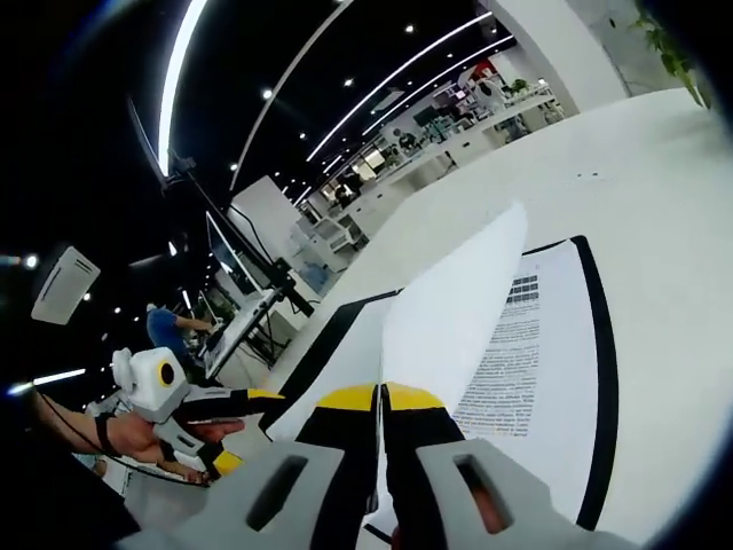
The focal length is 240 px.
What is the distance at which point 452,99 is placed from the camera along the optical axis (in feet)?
11.725

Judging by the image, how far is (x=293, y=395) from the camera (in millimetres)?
362

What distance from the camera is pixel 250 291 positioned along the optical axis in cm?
60.3

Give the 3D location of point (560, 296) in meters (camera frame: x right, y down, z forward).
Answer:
(0.165, 0.014, 0.170)

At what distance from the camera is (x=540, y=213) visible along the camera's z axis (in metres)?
0.290

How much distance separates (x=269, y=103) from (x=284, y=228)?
2.440m

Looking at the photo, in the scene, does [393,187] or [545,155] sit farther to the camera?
[393,187]

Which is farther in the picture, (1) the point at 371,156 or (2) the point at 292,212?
(1) the point at 371,156

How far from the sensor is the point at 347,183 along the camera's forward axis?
492.4cm

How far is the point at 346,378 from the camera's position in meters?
0.307

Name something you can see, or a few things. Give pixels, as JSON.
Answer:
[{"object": "printed page", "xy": [458, 299]}]

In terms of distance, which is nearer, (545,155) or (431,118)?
(545,155)

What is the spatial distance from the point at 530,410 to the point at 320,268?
13.217 ft

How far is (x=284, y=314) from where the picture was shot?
193.2 centimetres

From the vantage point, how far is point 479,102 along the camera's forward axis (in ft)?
10.043

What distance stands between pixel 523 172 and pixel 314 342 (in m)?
0.600

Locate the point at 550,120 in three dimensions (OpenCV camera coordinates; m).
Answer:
(3.150, -2.892, 2.785)

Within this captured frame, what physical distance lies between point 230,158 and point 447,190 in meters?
4.016
